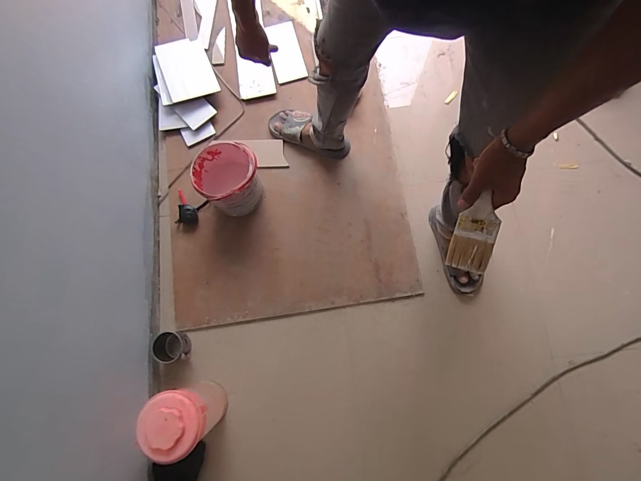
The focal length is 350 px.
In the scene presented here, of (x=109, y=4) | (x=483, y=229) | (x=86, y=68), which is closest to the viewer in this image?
(x=483, y=229)

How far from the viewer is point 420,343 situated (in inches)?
42.79

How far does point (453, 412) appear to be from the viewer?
1040mm

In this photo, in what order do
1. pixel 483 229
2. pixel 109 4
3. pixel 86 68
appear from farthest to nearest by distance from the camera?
pixel 109 4
pixel 86 68
pixel 483 229

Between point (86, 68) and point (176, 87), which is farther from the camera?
point (176, 87)

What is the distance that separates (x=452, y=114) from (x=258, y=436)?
1.23m

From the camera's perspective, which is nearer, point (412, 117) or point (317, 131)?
point (317, 131)

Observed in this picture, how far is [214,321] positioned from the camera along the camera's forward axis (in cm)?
111.4

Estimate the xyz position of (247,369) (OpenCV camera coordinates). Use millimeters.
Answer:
(-230, 407, 1098)

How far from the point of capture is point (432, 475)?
998 millimetres

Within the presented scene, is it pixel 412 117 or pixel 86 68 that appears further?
pixel 412 117

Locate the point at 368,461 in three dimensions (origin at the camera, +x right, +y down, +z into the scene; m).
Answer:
(0.138, 0.638, 1.006)

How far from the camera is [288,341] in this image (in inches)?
44.36

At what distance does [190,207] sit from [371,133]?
2.198 feet

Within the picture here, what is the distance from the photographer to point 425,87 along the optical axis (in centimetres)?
127.1

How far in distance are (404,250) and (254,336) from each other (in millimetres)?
559

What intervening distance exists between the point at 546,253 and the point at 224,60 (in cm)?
129.9

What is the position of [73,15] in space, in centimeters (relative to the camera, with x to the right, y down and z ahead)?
(-64.5, -58.8, 91.1)

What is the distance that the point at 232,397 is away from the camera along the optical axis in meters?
1.07

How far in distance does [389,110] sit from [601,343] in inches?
40.10

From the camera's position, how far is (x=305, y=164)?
121.4cm

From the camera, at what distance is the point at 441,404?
3.438 ft

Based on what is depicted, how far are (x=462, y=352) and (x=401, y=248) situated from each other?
1.226ft
